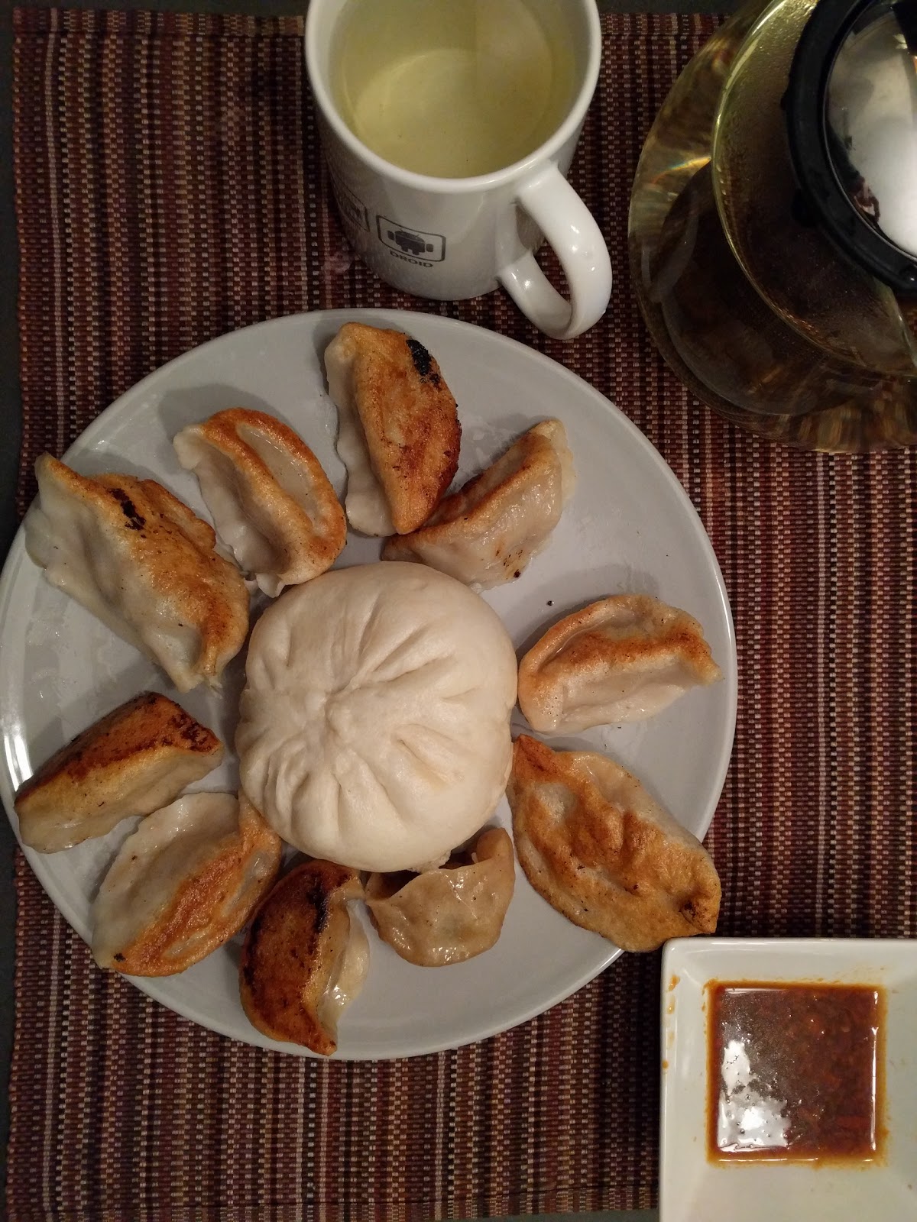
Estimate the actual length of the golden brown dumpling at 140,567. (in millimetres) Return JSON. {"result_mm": 91}
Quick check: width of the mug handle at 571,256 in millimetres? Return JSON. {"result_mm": 34}
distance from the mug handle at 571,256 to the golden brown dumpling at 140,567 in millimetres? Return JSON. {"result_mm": 173}
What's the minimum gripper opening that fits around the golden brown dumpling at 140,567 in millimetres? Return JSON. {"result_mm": 47}
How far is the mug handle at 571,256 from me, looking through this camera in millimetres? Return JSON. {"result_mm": 385}
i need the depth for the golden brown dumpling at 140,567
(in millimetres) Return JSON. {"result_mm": 436}
